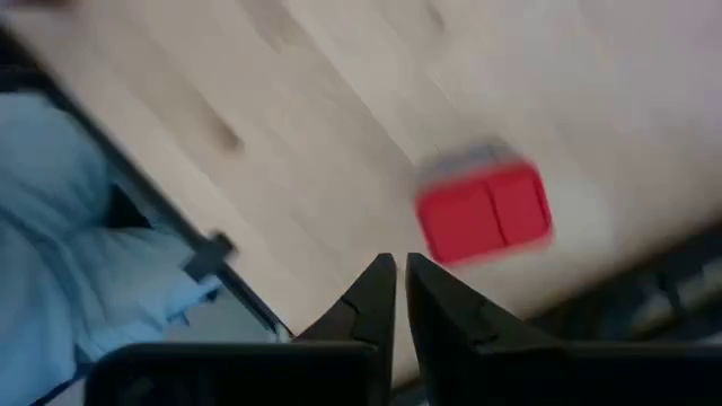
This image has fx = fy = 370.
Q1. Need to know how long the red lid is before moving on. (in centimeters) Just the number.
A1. 6.2

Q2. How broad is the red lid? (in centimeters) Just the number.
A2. 4.2

